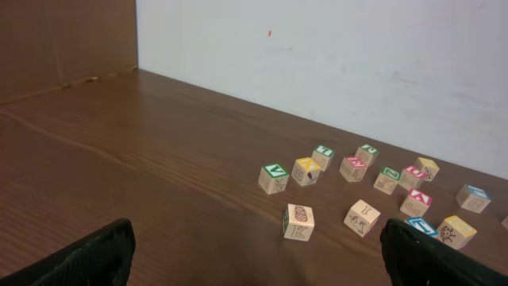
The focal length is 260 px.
| gripper approach distance the cube at (362, 217) | 0.176 meters |
| the cube at (362, 217) sideways distance from gripper | 0.133 meters right |
